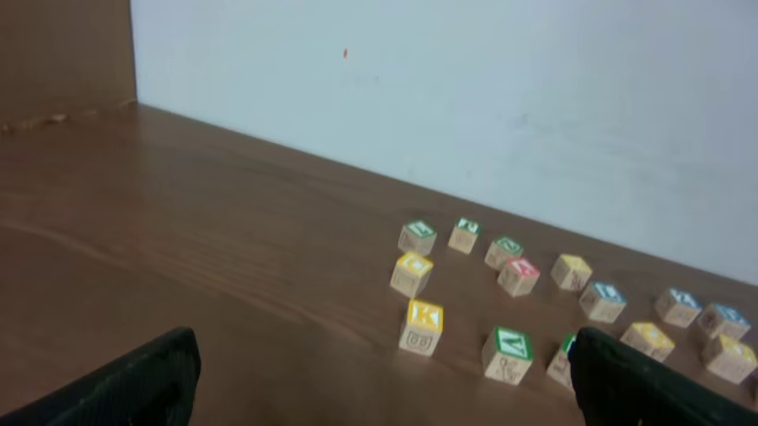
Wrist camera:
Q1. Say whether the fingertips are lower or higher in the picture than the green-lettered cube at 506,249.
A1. In the picture, the fingertips appear lower than the green-lettered cube at 506,249.

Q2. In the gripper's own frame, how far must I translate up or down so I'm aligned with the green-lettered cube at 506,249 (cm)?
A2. You'd move 16.6 cm down.

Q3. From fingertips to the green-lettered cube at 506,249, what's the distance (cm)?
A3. Close to 38.9 cm.

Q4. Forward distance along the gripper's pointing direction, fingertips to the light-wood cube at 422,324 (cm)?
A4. About 17.3 cm, forward only.

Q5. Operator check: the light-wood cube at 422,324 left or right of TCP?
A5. From what I can see, right.

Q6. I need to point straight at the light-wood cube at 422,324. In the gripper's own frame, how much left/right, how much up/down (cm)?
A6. Shift 3.3 cm right and 14.9 cm down.

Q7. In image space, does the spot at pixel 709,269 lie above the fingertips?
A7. Yes.

